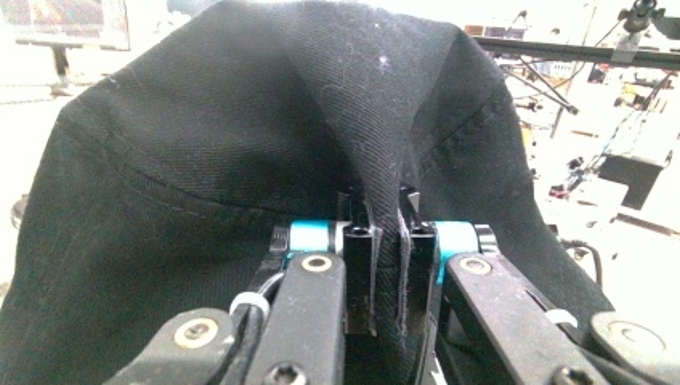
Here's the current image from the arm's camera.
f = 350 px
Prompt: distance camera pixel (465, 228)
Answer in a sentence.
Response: That's 9 centimetres.

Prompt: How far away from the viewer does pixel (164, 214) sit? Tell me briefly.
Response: Maybe 14 centimetres.

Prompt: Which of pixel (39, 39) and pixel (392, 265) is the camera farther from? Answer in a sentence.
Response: Pixel (39, 39) is deeper.

